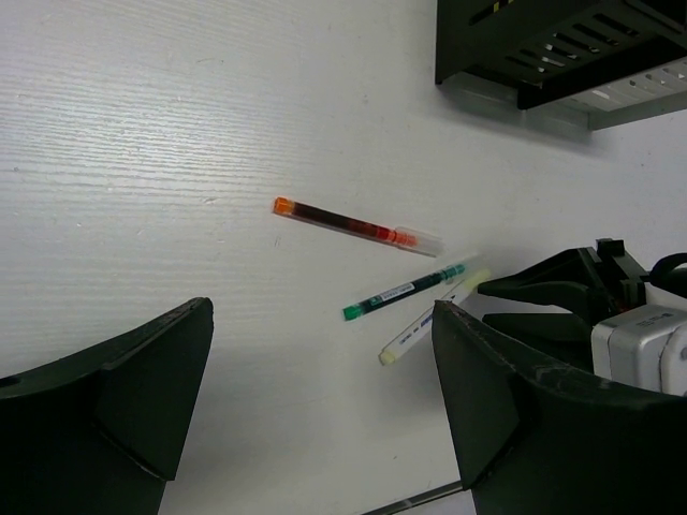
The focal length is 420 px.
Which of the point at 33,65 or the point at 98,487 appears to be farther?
the point at 33,65

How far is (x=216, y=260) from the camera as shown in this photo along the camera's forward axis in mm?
255

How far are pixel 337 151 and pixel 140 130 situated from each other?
0.413ft

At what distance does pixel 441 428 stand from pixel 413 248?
0.501 ft

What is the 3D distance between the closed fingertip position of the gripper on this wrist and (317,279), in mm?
139

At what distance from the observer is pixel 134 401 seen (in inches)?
3.69

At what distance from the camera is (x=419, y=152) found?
328 mm

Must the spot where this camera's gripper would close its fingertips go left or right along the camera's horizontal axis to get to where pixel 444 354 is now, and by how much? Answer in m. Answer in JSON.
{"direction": "right", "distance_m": 0.039}

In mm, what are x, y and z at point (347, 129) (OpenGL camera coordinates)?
(8, 93, -297)

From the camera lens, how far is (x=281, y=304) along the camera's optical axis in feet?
0.91

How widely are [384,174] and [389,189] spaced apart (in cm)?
1.2

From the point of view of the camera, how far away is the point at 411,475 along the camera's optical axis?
33.3 cm

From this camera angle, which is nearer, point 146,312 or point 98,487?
point 98,487

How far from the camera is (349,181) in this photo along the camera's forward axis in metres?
0.30

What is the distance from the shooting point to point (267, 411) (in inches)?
10.77

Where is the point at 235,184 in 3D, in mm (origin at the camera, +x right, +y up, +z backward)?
(-62, 48, -260)

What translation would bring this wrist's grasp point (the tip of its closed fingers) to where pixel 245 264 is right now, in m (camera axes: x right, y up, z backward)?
(-0.051, 0.015, -0.115)

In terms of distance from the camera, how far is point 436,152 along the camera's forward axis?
336mm

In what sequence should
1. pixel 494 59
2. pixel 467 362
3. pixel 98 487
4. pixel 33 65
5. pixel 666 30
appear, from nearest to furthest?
1. pixel 98 487
2. pixel 467 362
3. pixel 33 65
4. pixel 666 30
5. pixel 494 59

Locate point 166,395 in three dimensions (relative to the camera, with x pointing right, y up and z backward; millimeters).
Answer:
(-45, -35, -111)

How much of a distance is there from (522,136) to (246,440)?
0.34 meters

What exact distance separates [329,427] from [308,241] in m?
0.13

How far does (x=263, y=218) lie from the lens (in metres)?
0.27

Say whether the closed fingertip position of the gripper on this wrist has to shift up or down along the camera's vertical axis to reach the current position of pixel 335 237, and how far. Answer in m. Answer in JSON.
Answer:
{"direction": "up", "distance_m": 0.033}

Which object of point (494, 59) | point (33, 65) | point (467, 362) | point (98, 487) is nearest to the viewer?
point (98, 487)

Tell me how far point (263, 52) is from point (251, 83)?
2.2 centimetres
